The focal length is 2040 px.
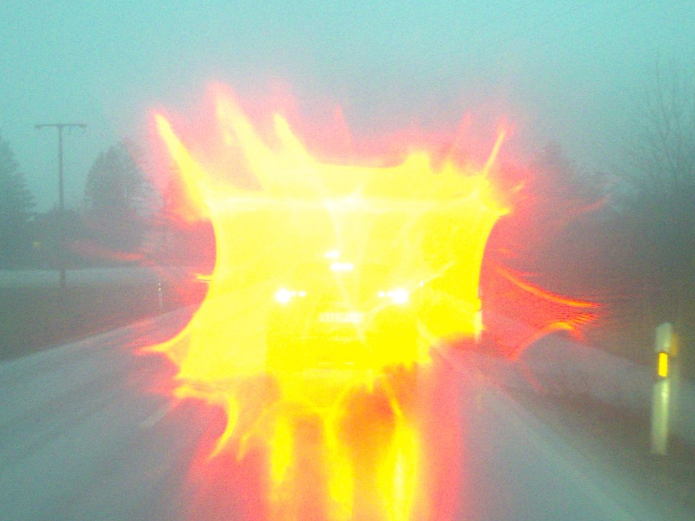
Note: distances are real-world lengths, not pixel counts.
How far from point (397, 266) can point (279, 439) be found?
7.57 ft

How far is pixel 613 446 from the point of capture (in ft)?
60.3

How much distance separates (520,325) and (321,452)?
1457 cm

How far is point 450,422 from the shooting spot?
22.4 metres

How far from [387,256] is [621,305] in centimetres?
633

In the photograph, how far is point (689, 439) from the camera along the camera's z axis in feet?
53.6

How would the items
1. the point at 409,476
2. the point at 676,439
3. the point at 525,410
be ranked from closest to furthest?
the point at 676,439, the point at 525,410, the point at 409,476

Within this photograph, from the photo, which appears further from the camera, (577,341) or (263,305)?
(263,305)

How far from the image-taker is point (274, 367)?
73.8ft

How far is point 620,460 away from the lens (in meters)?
16.3

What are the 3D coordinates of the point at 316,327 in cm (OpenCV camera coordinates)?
(-34, 73, 2248)

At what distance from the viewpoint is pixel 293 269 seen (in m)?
22.5

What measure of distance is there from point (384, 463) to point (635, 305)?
662cm

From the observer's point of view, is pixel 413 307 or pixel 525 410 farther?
pixel 413 307

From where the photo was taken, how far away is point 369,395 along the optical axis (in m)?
22.5

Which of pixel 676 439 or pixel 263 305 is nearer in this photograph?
pixel 676 439

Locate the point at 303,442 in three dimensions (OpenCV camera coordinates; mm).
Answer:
(-487, 1981, 22364)

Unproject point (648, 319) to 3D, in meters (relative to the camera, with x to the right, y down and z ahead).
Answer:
(2.40, 0.47, 16.26)

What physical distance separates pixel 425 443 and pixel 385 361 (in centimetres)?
100

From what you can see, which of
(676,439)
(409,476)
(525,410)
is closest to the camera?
(676,439)

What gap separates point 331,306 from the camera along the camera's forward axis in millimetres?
22442

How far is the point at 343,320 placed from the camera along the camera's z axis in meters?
22.5

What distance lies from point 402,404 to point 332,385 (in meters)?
0.80
